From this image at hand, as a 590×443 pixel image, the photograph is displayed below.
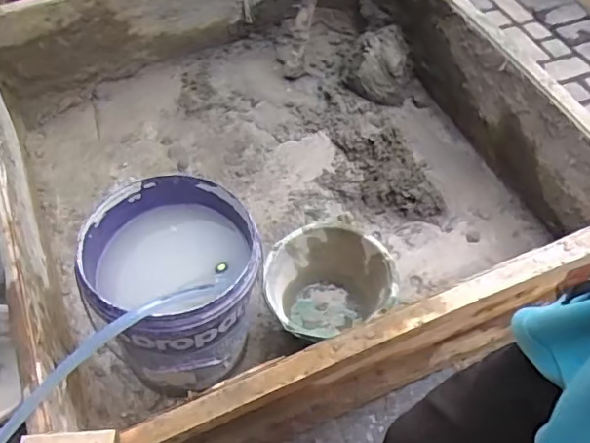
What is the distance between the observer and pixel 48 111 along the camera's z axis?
1.52 metres

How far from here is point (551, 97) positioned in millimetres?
1210

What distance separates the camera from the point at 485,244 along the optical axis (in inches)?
53.78

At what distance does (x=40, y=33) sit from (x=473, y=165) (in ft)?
3.91

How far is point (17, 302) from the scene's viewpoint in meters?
0.92

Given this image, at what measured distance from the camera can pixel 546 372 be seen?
49.4 centimetres

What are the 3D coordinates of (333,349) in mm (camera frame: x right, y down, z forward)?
(61, 206, 887)

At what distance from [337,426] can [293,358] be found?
350 mm

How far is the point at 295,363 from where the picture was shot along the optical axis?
0.88m

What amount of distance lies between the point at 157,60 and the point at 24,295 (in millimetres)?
952

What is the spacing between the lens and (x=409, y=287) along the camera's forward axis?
1.31 m

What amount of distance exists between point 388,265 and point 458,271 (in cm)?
26.5

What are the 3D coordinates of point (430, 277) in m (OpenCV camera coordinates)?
(0.320, 0.133, 1.321)

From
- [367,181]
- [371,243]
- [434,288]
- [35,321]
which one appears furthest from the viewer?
[367,181]

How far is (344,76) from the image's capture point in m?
1.64

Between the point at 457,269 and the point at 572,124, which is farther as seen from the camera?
the point at 457,269

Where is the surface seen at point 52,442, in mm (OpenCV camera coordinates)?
(-345, 314, 761)

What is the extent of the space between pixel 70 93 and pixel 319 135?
2.387 feet

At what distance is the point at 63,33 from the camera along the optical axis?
1431 millimetres

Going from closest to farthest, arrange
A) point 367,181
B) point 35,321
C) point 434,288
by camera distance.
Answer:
point 35,321
point 434,288
point 367,181

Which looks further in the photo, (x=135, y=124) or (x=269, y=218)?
(x=135, y=124)

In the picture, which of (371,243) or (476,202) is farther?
(476,202)

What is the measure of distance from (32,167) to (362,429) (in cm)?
106.8
